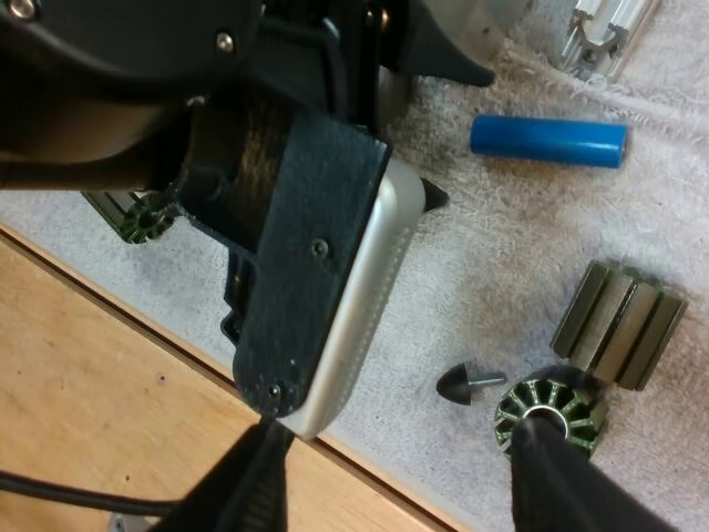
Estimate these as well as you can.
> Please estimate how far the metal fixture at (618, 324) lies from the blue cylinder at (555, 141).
0.083 m
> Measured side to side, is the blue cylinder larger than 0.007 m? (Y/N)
Y
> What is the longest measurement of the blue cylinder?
0.065 m
